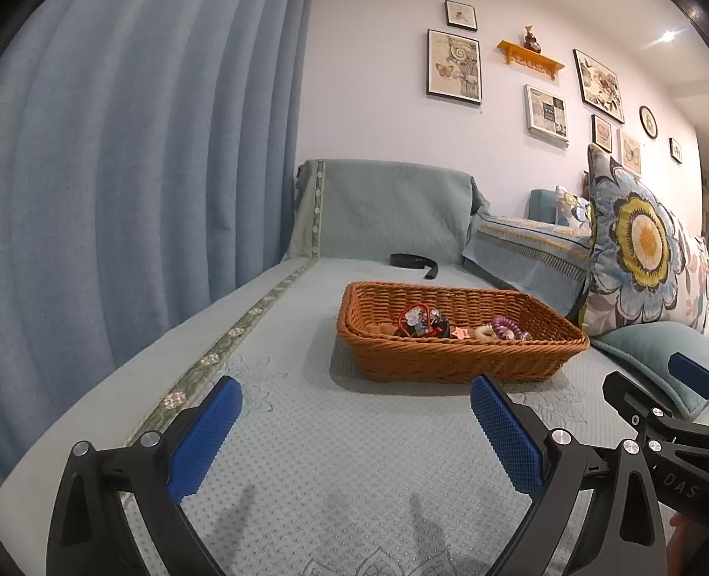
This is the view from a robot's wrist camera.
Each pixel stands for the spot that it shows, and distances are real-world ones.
The straight-line distance between point (442, 320) and point (299, 488) is 0.221 m.
A string stretched from point (434, 211) to point (437, 538) would measure 1.212 m.
The depth of point (442, 320) is 0.301 m.
Of point (299, 488) and point (557, 138), the one sitting further away is point (557, 138).
